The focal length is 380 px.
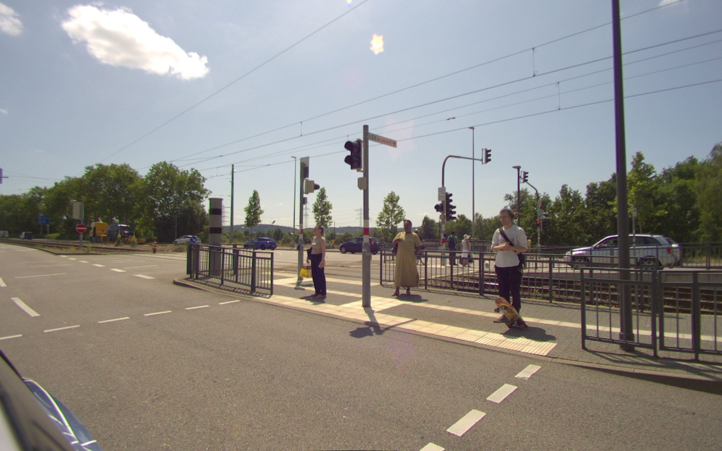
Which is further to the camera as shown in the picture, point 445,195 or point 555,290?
point 445,195

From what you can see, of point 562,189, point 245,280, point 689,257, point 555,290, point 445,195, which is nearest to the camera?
point 555,290

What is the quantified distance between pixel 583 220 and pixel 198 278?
55.9m

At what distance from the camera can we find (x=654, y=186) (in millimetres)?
29421

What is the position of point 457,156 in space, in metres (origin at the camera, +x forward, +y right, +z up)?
(19.61, 5.36, 3.47)

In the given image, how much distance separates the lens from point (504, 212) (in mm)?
5917

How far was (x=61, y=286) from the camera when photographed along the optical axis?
398 inches

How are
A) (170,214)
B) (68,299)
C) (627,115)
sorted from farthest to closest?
1. (170,214)
2. (68,299)
3. (627,115)

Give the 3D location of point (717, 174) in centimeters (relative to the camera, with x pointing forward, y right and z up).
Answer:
(4425, 4270, 566)

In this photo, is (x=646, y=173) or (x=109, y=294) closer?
(x=109, y=294)

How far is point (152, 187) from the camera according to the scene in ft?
217

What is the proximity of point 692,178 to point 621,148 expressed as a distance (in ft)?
224

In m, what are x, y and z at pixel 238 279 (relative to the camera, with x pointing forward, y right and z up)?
(11.08, -3.44, -1.58)

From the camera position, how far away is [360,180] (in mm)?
7305

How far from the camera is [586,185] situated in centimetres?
5554

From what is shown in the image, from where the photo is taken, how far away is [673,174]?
58765 millimetres

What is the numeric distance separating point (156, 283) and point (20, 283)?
4.16m

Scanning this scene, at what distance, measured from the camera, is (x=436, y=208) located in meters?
18.4

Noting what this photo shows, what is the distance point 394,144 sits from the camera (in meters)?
8.15

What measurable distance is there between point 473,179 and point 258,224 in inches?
1311

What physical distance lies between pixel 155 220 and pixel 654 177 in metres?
69.1

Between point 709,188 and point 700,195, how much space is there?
1.10 metres

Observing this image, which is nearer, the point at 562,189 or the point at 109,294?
the point at 109,294
